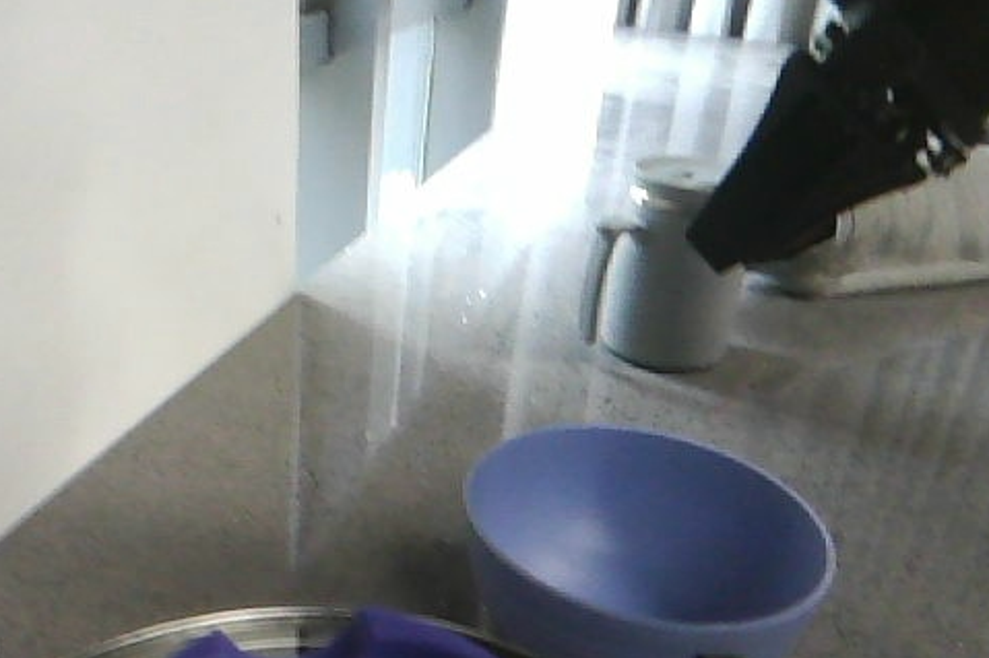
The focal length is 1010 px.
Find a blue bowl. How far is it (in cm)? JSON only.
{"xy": [632, 553], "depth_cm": 47.9}
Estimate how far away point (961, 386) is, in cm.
70.8
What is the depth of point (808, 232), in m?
0.379
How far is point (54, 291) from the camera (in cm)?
49.5
